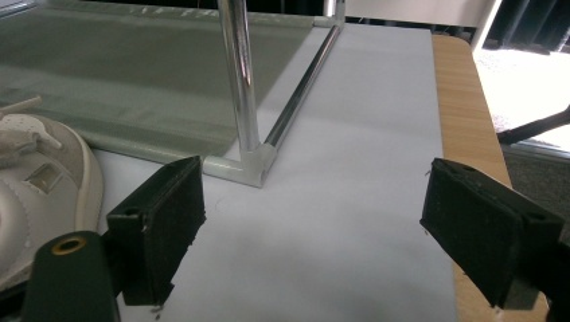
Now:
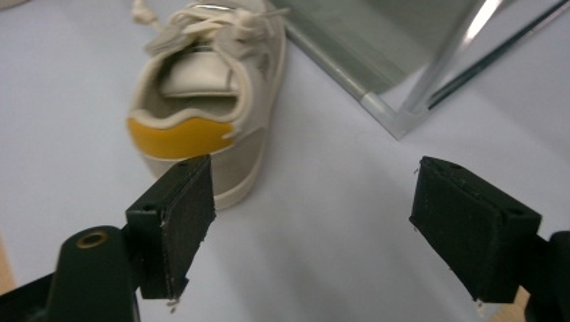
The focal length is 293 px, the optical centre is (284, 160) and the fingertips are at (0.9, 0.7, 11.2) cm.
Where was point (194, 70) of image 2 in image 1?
out of view
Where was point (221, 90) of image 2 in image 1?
out of view
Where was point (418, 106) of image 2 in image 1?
[253, 140]
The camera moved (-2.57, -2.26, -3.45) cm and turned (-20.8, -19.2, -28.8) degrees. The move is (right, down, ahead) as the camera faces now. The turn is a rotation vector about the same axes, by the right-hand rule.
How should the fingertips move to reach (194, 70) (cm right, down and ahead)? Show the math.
Match in image 1: out of view, so can't triangulate
Depth by eye: about 14.9 cm
Right of the camera = (x - centre x) * depth / focal length = (194 - 284) * 14.9 / 293 = -4.6 cm
Down from the camera = (y - centre y) * depth / focal length = (70 - 160) * 14.9 / 293 = -4.6 cm
From the fingertips = (right, down, depth) - fingertips = (-4.6, -4.6, 14.9) - (0.9, 0.7, 11.2) = (-5.5, -5.3, 3.7) cm
Between the fingers? no
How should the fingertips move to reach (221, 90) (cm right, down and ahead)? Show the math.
Match in image 1: out of view, so can't triangulate
Depth by eye: about 14.9 cm
Right of the camera = (x - centre x) * depth / focal length = (221 - 284) * 14.9 / 293 = -3.2 cm
Down from the camera = (y - centre y) * depth / focal length = (90 - 160) * 14.9 / 293 = -3.6 cm
From the fingertips = (right, down, depth) - fingertips = (-3.2, -3.6, 14.9) - (0.9, 0.7, 11.2) = (-4.1, -4.3, 3.7) cm
Between the fingers? no
